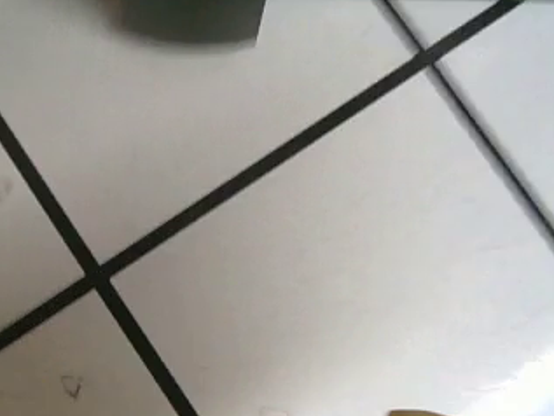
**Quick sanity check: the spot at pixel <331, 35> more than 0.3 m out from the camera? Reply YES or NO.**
NO

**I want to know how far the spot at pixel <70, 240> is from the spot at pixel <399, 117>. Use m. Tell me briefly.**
It comes to 0.087 m.

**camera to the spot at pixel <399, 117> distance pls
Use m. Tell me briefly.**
About 0.179 m.

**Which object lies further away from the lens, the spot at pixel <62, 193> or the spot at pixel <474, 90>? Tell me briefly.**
I'd go with the spot at pixel <474, 90>.

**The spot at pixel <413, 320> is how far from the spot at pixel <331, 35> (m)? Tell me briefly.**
They're about 0.073 m apart.

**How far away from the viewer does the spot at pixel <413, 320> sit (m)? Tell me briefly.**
Looks like 0.173 m.

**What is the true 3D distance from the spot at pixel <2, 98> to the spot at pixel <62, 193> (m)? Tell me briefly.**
Just about 0.027 m.

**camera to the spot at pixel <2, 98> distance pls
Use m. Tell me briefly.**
It's 0.159 m away.

